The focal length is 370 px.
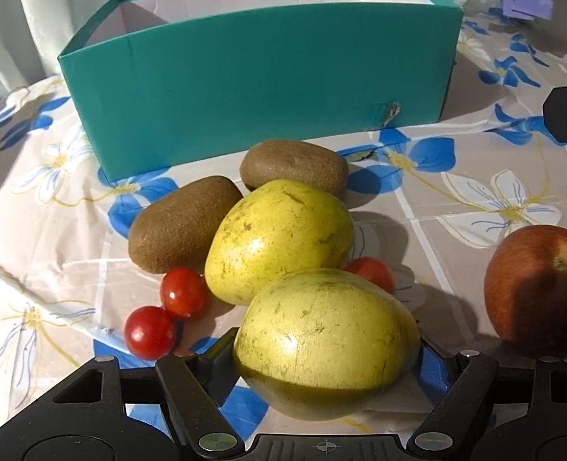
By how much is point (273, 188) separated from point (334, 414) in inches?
3.92

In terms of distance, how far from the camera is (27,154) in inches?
12.36

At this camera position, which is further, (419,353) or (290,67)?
(290,67)

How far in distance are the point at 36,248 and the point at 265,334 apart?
215mm

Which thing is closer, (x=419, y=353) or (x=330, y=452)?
(x=330, y=452)

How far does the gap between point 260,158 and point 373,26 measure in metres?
0.12

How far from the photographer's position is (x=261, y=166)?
0.705 feet

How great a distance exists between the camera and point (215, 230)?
0.612 ft

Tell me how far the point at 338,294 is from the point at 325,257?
4.2 centimetres

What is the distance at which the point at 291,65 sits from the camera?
0.23 meters

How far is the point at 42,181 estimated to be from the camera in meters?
0.28

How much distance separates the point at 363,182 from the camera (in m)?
0.24

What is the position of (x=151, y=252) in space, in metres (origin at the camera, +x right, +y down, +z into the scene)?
(-0.070, 0.011, 0.185)

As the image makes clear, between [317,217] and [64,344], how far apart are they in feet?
0.53

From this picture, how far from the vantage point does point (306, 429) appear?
0.480 feet

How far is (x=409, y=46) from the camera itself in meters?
0.23

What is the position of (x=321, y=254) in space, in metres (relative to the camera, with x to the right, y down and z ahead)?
(0.016, 0.010, 0.151)

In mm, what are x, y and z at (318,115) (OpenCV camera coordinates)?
(25, -86, 265)

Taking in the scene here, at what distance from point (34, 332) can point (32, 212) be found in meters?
0.12

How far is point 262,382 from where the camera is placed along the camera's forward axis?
10.7 centimetres

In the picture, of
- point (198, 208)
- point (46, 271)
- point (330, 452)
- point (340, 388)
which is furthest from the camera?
point (46, 271)

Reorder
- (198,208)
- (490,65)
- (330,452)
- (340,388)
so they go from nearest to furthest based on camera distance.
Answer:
(330,452) < (340,388) < (198,208) < (490,65)

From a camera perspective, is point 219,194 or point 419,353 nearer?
point 419,353
